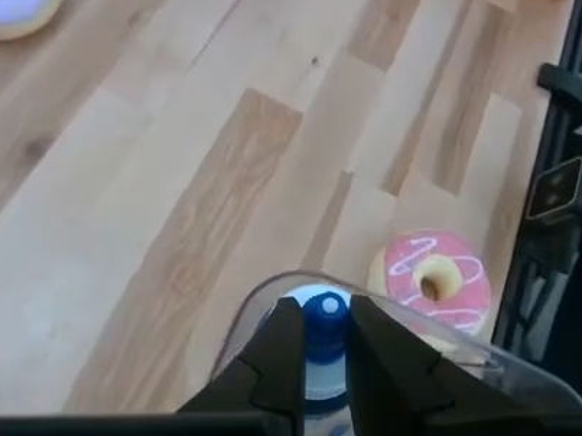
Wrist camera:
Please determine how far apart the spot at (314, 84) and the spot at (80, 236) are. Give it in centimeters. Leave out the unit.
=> 20.3
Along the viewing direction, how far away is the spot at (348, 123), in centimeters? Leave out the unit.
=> 36.0
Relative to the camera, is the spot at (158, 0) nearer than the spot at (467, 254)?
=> nope
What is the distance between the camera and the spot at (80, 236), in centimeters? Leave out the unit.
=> 28.3
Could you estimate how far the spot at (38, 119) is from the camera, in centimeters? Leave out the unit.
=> 30.3
